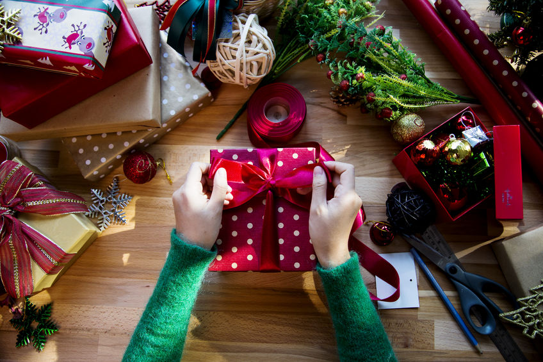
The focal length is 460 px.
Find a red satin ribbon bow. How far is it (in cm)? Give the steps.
Location: (286, 189)
Edges: (218, 158), (399, 285)
Apparent size = √((399 − 218)² + (285 − 158)²) = 221 px
Real size ≈ 27.5 cm
Depth = focal length × real size / apparent size = 460 × 27.5 / 221 = 57.2 cm
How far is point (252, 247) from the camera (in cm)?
58.2
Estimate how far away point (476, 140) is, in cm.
61.0
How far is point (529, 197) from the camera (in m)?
0.664
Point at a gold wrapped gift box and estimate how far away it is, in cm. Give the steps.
Location: (61, 235)
Edges: (39, 170), (63, 272)
Apparent size = √((63 − 39)² + (272 − 170)²) = 105 px
Real size ≈ 14.3 cm
Depth = focal length × real size / apparent size = 460 × 14.3 / 105 = 62.6 cm
